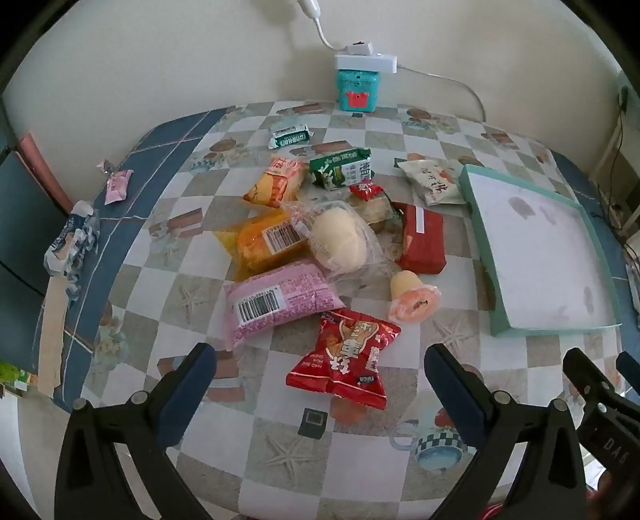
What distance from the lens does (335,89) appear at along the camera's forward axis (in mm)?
425

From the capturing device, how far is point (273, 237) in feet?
0.730

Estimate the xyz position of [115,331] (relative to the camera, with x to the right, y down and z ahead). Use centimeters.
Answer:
(-25.5, 7.1, 22.3)

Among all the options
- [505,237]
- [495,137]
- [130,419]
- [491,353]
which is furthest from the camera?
[495,137]

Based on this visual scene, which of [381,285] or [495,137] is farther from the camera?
[495,137]

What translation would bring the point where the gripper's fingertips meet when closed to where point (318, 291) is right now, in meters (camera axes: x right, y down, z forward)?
(0.000, -0.022, 0.069)

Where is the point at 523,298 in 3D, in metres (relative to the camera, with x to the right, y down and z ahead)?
(0.233, 0.027, 0.207)

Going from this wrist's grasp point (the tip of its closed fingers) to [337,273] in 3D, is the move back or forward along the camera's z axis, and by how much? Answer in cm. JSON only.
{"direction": "forward", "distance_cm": 6.6}

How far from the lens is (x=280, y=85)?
0.428 metres

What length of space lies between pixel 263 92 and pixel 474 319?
59.9 centimetres

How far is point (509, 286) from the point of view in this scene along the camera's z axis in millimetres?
216

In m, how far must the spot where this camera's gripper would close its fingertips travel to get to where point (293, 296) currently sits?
0.070

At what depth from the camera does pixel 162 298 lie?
9.48 inches

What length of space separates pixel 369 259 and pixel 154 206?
344 millimetres

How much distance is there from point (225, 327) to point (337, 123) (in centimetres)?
38.3

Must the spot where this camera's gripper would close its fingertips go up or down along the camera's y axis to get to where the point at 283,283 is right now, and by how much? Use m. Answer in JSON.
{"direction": "up", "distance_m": 0.028}

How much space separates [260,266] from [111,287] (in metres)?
0.239

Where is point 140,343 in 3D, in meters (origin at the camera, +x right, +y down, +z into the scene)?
(-0.201, 0.077, 0.216)

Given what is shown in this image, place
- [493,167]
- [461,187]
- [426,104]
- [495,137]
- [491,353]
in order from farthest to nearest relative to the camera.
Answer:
[426,104] > [495,137] > [493,167] > [461,187] > [491,353]

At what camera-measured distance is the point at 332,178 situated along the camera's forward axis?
0.913 feet

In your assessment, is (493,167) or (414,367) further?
(493,167)

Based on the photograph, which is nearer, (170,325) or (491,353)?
(491,353)

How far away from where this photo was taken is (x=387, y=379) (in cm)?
19.1

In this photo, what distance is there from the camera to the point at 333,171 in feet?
0.878

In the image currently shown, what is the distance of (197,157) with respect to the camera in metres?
0.371

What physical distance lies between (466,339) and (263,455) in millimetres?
213

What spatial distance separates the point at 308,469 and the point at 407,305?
0.161 m
